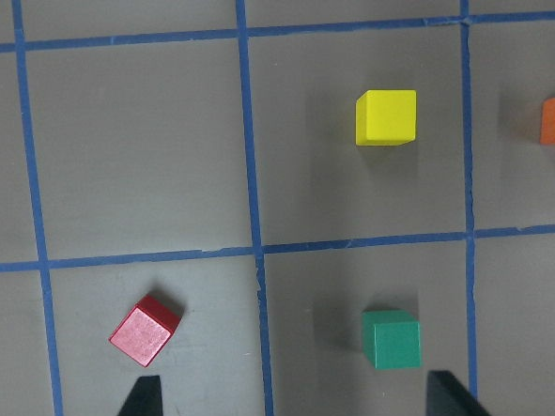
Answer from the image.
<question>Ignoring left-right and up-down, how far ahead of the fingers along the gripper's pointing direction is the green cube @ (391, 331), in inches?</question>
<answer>About 11.8 inches.</answer>
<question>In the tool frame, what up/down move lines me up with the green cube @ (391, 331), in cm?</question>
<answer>8.7 centimetres down.</answer>
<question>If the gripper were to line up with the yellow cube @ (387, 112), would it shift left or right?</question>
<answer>Right.</answer>
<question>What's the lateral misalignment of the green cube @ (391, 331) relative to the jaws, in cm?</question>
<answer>13.1 centimetres right.</answer>
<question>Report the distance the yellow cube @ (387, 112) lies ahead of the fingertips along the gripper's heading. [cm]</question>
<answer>About 30.1 centimetres.</answer>
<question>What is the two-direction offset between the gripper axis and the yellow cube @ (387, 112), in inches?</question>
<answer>4.8 inches right and 5.7 inches up.</answer>
